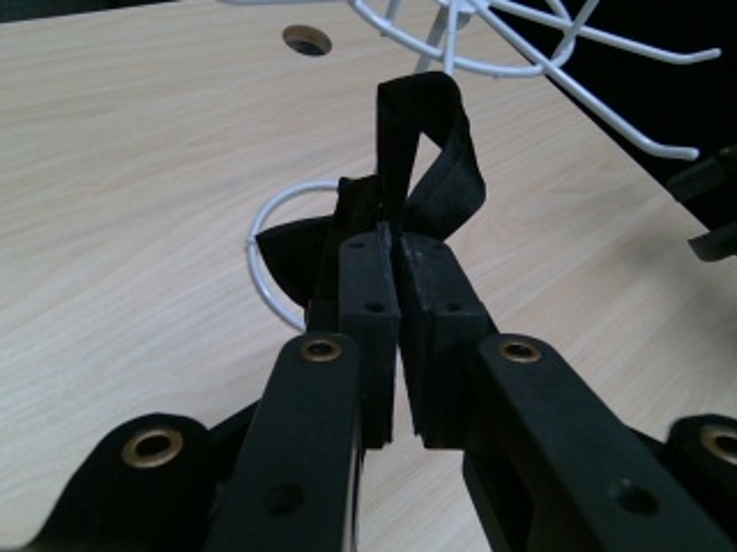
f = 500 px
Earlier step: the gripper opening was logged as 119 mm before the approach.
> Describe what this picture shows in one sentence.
A black two-fingered gripper holds a looped strip of black fabric above a light wood-grain surface, near a white wire rack with prongs.
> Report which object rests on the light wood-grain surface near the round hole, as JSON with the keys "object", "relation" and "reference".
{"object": "white wire rack", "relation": "on", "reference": "light wood-grain surface"}
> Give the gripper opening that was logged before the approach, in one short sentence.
The logged gripper opening was 119 mm.
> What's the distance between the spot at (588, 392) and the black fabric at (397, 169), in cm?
My estimate is 8.7 cm.
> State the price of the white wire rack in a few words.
Can't tell from the photo.
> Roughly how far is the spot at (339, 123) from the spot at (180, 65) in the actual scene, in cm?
That's roughly 14.3 cm.
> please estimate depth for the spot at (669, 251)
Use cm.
48.5 cm.
